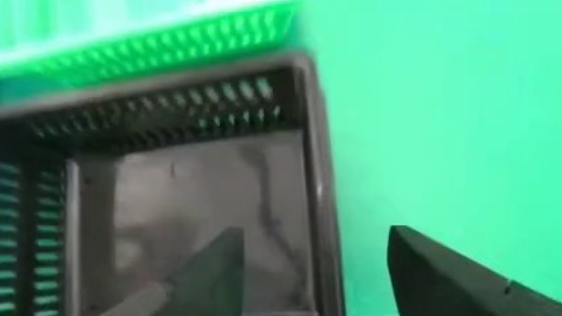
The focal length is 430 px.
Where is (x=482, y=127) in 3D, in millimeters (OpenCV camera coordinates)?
(107, -16, 230)

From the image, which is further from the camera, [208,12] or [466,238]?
[466,238]

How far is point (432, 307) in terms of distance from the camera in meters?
0.082

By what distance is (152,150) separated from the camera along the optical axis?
0.764ft

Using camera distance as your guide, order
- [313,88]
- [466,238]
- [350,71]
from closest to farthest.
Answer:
[313,88], [466,238], [350,71]

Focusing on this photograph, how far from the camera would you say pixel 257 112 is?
21.1 cm

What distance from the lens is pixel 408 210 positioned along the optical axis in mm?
223

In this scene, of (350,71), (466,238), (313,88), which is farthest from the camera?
(350,71)

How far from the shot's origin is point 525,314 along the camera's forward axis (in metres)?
0.063

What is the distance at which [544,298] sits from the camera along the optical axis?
0.224ft

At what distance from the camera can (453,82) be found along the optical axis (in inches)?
9.34

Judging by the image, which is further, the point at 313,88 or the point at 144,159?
the point at 144,159

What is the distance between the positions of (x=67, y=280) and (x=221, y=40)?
0.145m

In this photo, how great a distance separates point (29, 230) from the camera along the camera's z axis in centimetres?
20.3

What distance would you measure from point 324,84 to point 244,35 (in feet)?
0.190

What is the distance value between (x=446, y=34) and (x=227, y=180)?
14.7cm

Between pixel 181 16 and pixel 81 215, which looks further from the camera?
pixel 81 215

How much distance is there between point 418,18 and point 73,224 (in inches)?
8.72

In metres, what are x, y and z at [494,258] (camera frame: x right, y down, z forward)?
(0.106, 0.050, 0.214)

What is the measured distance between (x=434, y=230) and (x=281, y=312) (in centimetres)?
8.8

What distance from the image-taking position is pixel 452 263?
8.2 centimetres

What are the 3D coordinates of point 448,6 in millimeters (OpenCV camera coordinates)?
(95, -86, 248)

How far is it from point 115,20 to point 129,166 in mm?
88
